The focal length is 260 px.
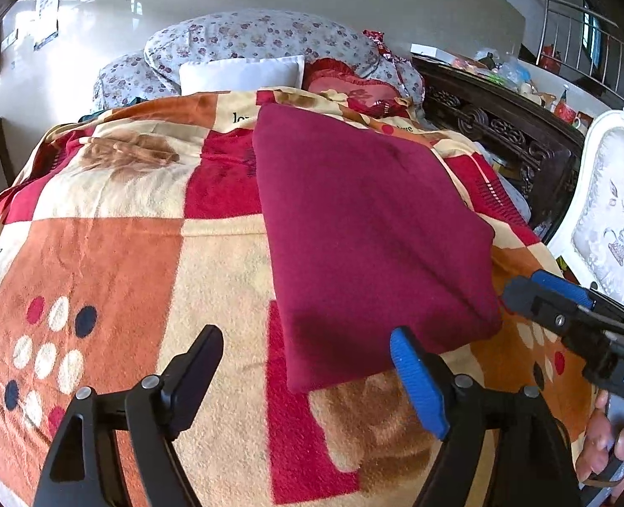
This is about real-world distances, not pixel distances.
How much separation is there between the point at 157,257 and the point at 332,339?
174 mm

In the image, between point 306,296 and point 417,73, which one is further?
point 417,73

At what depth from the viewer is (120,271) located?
7.70 inches

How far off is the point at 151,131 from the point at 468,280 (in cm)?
47.9

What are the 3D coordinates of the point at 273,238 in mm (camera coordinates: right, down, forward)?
(-27, -10, 181)

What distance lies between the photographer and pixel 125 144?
0.293m

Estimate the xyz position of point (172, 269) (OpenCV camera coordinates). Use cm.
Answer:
(-12.4, 1.4, 20.5)

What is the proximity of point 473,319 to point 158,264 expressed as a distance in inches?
10.26

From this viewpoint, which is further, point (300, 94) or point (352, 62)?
point (352, 62)

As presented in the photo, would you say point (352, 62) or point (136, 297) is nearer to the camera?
point (136, 297)

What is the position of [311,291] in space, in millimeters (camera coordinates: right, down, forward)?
(0, 23, 158)

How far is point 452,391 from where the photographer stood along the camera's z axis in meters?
0.065

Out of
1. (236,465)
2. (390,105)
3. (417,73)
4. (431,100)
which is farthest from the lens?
(431,100)

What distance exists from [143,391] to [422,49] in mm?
1575

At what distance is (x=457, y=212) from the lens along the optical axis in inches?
7.30

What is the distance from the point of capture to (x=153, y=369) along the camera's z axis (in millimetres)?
149

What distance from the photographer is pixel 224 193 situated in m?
0.252

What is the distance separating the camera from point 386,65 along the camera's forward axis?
2.672ft

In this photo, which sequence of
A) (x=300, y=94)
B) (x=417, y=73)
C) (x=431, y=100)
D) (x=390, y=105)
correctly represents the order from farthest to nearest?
(x=431, y=100) → (x=417, y=73) → (x=390, y=105) → (x=300, y=94)

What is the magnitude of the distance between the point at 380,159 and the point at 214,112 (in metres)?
0.391

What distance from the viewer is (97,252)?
0.656ft

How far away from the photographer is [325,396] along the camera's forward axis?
15.4 centimetres

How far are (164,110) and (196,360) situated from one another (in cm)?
52.0
